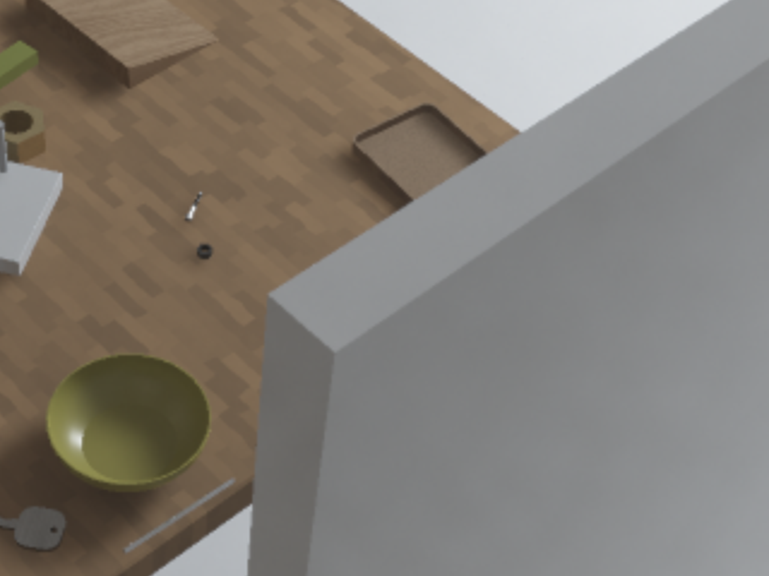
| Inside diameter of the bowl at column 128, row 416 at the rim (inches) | 4 |
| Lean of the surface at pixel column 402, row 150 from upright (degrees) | 90 |
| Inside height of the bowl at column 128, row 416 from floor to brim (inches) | 1 |
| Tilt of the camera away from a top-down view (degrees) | 42 |
